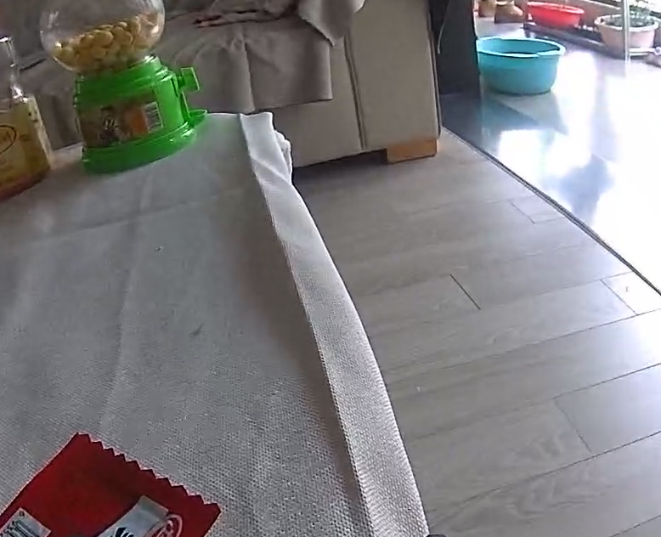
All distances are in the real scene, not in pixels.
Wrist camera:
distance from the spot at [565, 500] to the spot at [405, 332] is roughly 435mm
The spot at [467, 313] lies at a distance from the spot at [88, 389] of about 980mm.
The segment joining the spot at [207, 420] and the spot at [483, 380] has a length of 846mm.
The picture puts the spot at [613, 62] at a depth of 2666mm.
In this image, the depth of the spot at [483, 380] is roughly 980mm.
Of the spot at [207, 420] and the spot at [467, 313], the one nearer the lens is the spot at [207, 420].
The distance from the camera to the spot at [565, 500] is 760mm.
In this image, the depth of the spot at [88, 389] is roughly 215mm.
